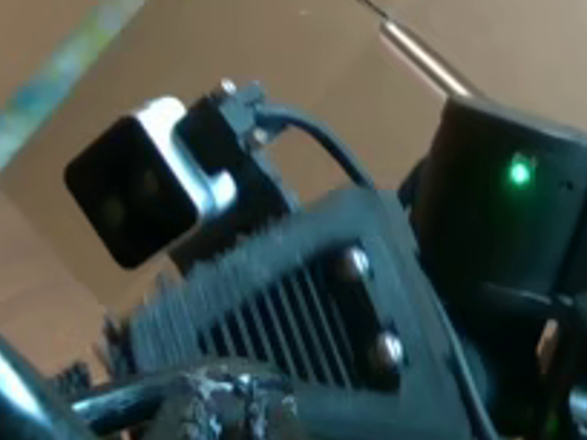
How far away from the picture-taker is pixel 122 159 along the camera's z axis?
0.929 feet

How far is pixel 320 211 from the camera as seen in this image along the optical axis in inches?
8.67

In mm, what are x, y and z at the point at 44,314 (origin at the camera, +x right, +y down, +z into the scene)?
(-245, 91, 918)

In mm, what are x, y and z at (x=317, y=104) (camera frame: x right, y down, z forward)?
(23, -118, 949)

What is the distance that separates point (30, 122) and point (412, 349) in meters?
0.891

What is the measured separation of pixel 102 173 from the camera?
0.288m

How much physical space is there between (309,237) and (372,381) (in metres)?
0.035

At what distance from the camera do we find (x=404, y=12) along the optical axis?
0.914 m

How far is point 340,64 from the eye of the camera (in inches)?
36.89

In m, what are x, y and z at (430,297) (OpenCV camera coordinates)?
(0.032, 0.018, 0.229)

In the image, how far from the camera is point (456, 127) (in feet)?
1.027

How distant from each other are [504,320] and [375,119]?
2.084ft

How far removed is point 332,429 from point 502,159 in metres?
0.138

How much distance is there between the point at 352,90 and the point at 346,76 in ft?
0.051

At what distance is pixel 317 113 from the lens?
37.39 inches

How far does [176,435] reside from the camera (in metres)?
0.084

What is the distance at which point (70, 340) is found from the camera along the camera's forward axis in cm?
92.3
